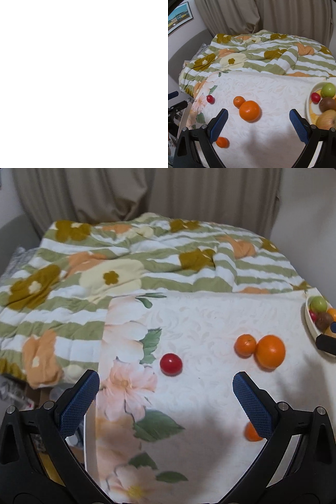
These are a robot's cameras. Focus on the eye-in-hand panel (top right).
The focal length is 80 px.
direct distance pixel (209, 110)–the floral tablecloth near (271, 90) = 0.241 metres
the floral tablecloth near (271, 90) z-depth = 0.255 metres
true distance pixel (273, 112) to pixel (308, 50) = 0.736 metres
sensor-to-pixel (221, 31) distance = 1.168 metres
